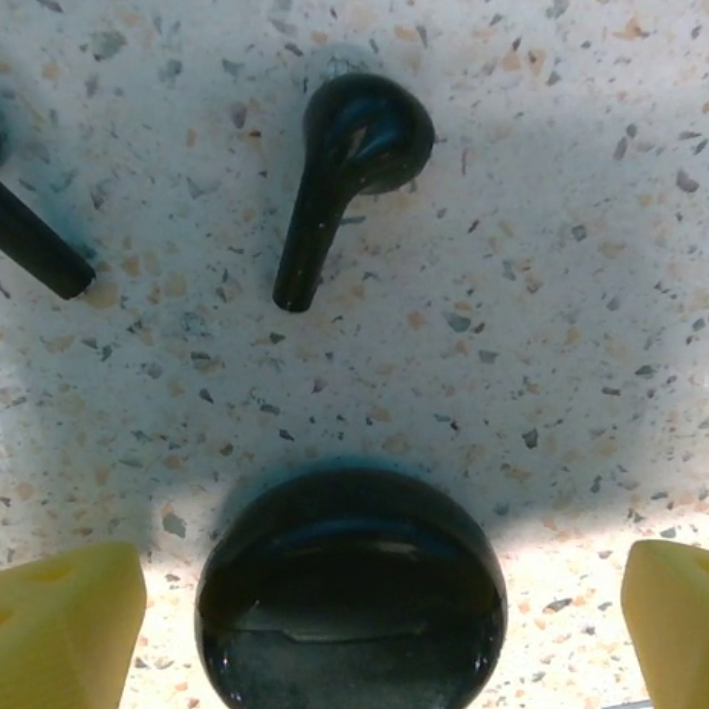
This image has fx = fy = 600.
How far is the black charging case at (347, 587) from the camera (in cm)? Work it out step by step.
Physical size ≈ 4.8 cm
Opposite edges: (199, 587), (505, 587)
Size in the image = 505 - 199 = 306 px
Depth = focal length · physical size / size in the image = 600 · 4.8 / 306 = 9.4 cm
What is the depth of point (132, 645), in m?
0.09
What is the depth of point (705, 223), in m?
0.09
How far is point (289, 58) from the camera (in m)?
0.08
